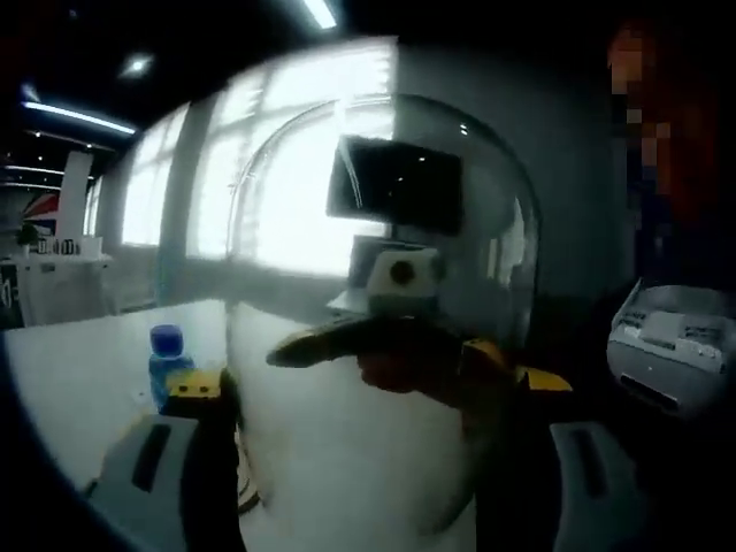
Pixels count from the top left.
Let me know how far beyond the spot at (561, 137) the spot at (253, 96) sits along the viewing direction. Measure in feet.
Just about 2 ft.
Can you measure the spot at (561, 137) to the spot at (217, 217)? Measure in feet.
It's about 8 ft.
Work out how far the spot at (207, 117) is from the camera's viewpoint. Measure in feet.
I'd say 6 ft.
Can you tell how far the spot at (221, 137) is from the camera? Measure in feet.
Depth: 5 ft.
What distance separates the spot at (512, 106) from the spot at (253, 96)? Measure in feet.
That's roughly 7 ft.
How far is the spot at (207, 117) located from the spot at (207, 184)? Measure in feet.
~3 ft
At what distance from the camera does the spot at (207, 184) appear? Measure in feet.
The camera is 5 ft from the spot at (207, 184).
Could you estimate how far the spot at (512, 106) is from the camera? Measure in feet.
It's about 3 ft away.
